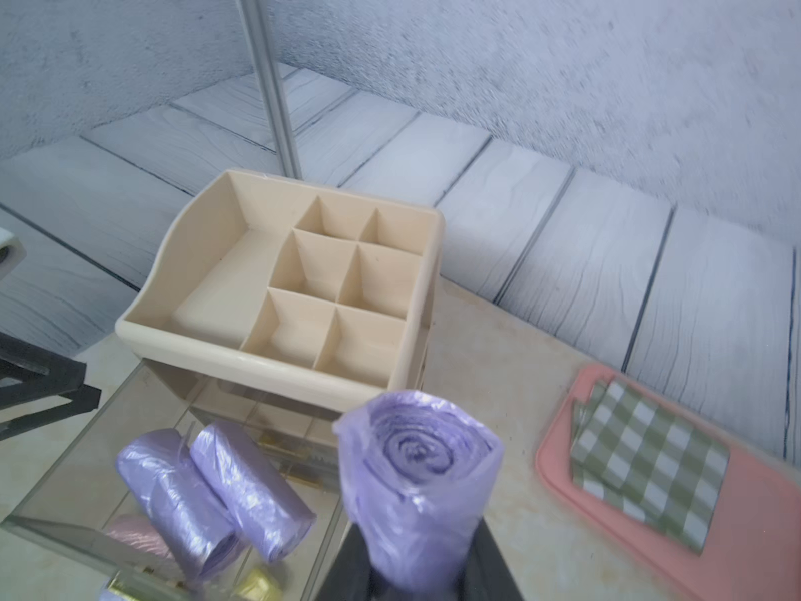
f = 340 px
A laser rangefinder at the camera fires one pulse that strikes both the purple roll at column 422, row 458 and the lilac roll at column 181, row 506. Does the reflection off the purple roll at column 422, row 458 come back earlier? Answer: Yes
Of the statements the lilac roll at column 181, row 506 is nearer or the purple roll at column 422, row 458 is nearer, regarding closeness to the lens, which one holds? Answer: The purple roll is nearer
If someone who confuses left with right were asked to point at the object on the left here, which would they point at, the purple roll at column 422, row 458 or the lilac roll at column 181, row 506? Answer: The purple roll
